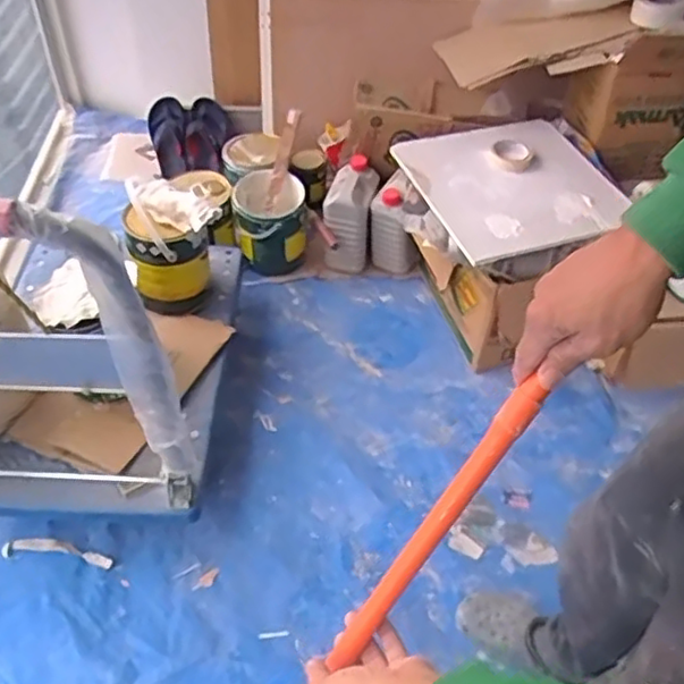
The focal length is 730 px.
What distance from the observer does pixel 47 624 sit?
1.206 m

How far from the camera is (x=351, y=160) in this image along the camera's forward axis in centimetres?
166.5

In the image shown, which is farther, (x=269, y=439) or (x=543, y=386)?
(x=269, y=439)

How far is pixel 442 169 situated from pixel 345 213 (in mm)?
250

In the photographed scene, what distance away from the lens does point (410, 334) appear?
1.640m

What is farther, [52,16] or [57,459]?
[52,16]

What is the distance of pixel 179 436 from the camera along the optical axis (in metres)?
1.085

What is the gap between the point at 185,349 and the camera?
139.5 cm

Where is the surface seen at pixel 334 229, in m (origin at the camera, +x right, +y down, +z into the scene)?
(-0.018, -0.251, 1.646)

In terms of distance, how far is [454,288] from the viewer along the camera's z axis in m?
1.519

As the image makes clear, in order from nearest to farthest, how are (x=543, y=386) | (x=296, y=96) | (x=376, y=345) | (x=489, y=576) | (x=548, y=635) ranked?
(x=543, y=386), (x=548, y=635), (x=489, y=576), (x=376, y=345), (x=296, y=96)

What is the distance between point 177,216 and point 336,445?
1.772 ft

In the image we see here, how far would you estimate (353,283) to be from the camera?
174.1 centimetres

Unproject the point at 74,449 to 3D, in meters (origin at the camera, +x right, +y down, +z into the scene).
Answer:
(-0.458, 0.184, 1.246)

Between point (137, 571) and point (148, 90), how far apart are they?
1.530m

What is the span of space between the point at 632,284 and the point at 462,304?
1.077m

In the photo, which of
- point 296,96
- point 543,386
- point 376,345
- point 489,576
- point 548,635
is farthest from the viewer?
point 296,96

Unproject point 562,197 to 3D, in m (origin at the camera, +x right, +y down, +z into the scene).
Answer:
(0.438, -0.287, 1.469)

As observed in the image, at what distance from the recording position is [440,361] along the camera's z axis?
158.8 centimetres

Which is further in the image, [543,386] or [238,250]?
[238,250]

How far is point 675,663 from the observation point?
1.771 feet

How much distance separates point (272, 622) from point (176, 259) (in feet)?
2.207

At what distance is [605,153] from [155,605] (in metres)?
1.275
